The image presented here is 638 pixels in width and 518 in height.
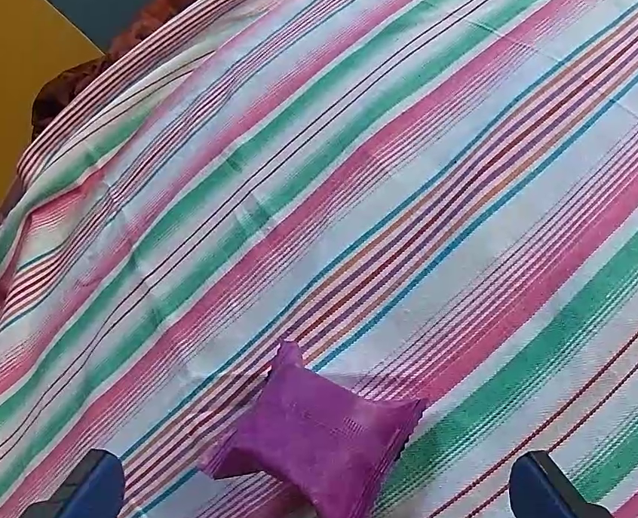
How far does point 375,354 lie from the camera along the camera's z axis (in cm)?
16.6

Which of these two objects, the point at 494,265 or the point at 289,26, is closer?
the point at 494,265

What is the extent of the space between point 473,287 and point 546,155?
0.213 ft

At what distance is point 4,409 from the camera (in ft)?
0.843

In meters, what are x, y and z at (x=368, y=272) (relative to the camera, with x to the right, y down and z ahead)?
(0.020, 0.005, 0.183)

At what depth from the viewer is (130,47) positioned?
41.8 centimetres

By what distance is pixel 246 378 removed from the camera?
18.5 cm

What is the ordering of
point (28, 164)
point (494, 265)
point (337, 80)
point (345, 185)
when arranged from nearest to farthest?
point (494, 265)
point (345, 185)
point (337, 80)
point (28, 164)

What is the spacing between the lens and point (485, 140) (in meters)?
0.182

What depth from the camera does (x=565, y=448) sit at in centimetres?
11.9

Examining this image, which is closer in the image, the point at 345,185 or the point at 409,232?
the point at 409,232

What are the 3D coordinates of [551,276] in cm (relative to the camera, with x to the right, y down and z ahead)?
(8.1, 0.4, 14.7)

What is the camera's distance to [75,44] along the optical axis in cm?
66.3

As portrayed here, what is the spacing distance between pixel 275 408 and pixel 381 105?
15.2 cm

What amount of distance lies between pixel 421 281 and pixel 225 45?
252 mm

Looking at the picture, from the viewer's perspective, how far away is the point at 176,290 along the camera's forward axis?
0.748 feet

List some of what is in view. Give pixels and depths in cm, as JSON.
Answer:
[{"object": "purple packet", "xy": [319, 445], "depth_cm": 12.7}]

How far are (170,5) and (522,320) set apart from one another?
56.8cm
